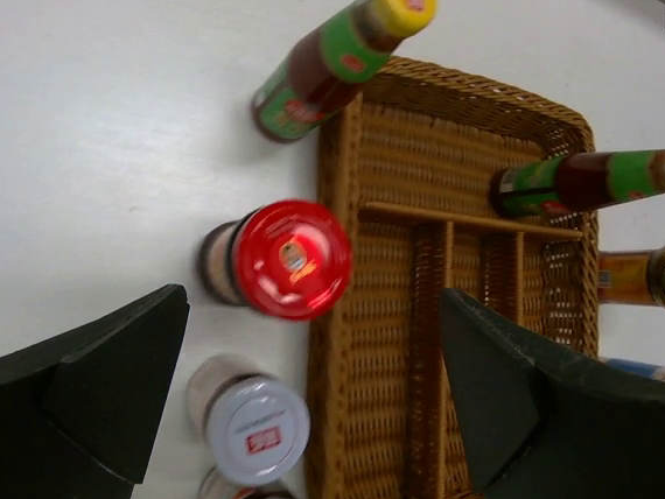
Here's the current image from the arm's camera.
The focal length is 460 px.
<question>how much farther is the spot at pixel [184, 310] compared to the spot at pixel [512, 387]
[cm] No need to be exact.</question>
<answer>The depth of the spot at pixel [184, 310] exceeds that of the spot at pixel [512, 387] by 6 centimeters.</answer>
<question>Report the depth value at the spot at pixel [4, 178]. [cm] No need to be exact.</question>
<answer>The spot at pixel [4, 178] has a depth from the camera of 30 centimeters.</answer>
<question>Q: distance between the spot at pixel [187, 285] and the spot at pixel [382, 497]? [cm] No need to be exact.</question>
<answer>The direct distance between the spot at pixel [187, 285] and the spot at pixel [382, 497] works out to 25 centimeters.</answer>
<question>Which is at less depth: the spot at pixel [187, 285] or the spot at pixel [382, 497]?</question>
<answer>In this photo, of the spot at pixel [187, 285] and the spot at pixel [382, 497], the one closer to the camera is the spot at pixel [187, 285].</answer>
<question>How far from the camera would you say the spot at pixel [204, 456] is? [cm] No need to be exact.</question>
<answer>In camera coordinates, the spot at pixel [204, 456] has a depth of 35 centimeters.</answer>
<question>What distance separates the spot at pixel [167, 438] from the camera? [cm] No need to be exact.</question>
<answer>From the lens, the spot at pixel [167, 438] is about 34 centimeters away.</answer>
